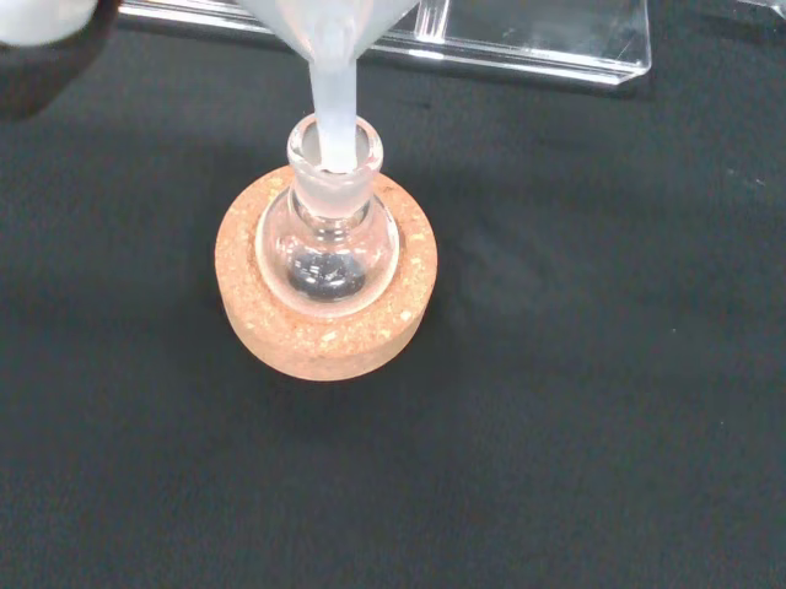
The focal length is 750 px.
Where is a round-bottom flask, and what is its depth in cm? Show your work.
Pixel: (326, 233)
Edges: (262, 217), (391, 217)
Size in the image = 391 - 262 = 129 px
True size ≈ 4.4 cm
Distance from the camera = focal length × true size / size in the image = 750 × 4.4 / 129 = 25.6 cm
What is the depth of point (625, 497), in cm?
27.1
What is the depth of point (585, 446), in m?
0.277
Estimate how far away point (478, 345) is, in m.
0.288
